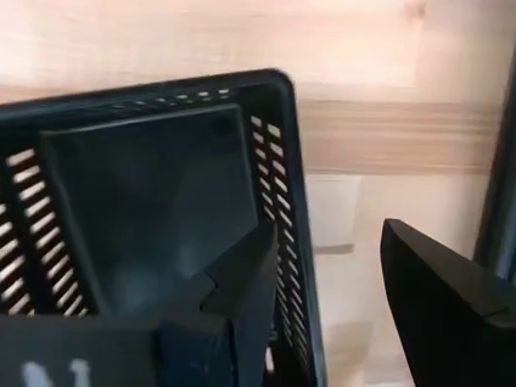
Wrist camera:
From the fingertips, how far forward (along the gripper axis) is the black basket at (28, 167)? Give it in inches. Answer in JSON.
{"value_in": 1.8}
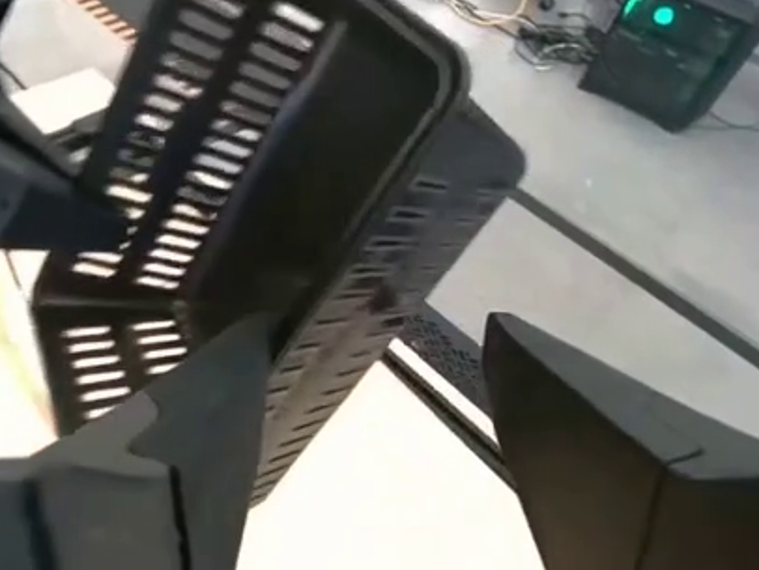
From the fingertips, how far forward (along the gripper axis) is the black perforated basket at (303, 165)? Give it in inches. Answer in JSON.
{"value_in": 4.0}
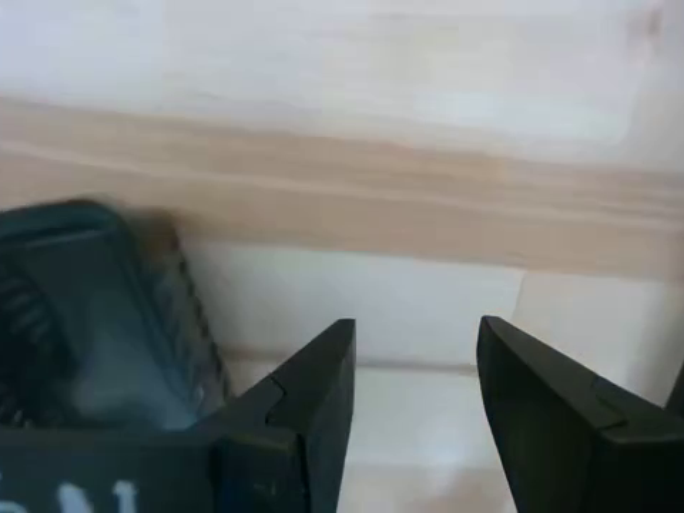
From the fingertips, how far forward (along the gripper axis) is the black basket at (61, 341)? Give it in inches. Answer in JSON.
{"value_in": 1.3}
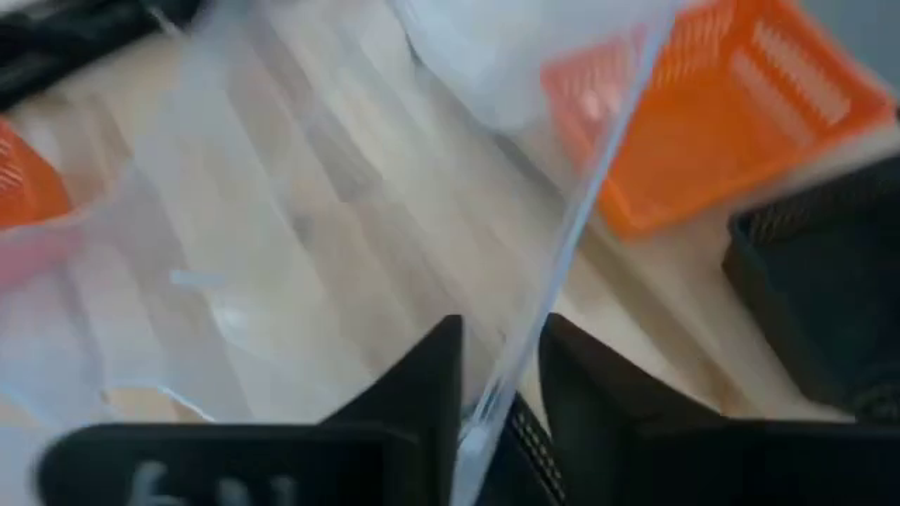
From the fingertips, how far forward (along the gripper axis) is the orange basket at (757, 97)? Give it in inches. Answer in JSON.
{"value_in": 8.5}
